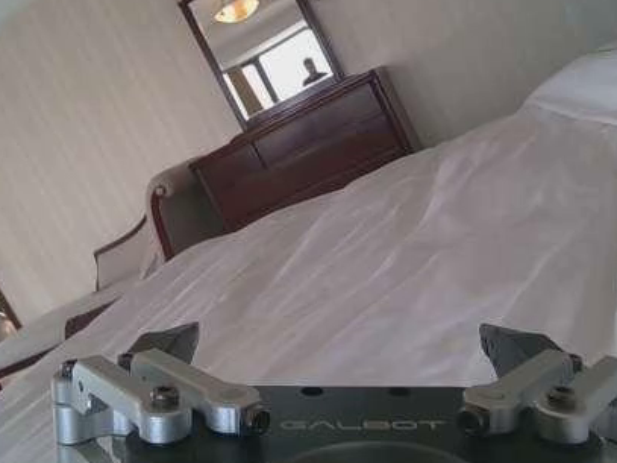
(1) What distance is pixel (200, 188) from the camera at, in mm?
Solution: 3399 millimetres
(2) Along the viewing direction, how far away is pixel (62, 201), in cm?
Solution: 405.7 centimetres
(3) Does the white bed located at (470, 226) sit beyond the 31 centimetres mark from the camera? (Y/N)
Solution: Y
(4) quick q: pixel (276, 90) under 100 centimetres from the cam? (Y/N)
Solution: N
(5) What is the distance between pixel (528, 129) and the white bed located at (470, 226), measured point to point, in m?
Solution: 0.468 metres
